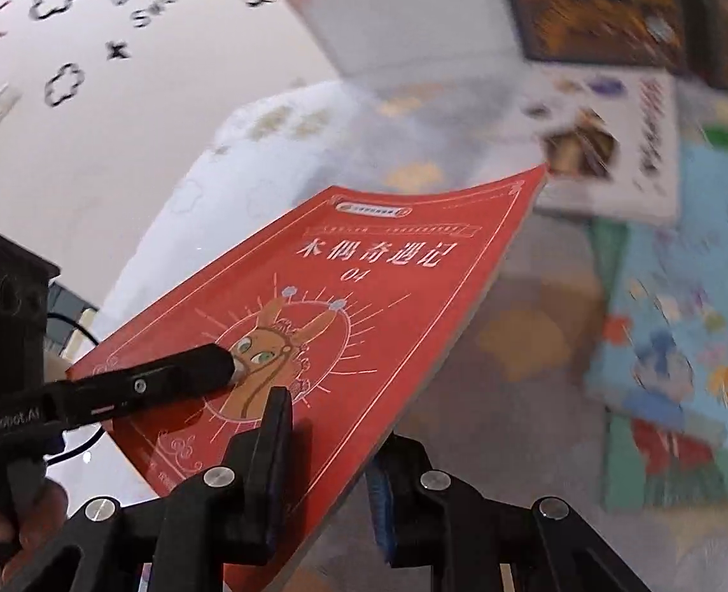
**Question:** Depth-wise, which is further back, the point at (179, 465) or the point at (139, 75)?
**Answer:** the point at (139, 75)

**Question:** Report the depth value at the point at (181, 117). Answer in centimeters.
**Answer:** approximately 138.6 cm

**Question:** How far is it from the point at (181, 117) over to the point at (499, 281)? Answer in centimeters.
**Answer:** approximately 158.9 cm

**Question:** Is the point at (459, 496) more than 5.8 cm from where the picture was taken?
**Answer:** yes

**Question:** how far away is the point at (529, 233) from the camera in this shot
Answer in centimeters.
**Answer:** approximately 25.6 cm

**Question:** Where along the depth axis is the point at (563, 11), counting from the camera? Answer in centimeters.
**Answer:** approximately 28.5 cm

**Question:** From the camera, how far is the point at (499, 281)? Answer in centimeters.
**Answer:** approximately 24.9 cm

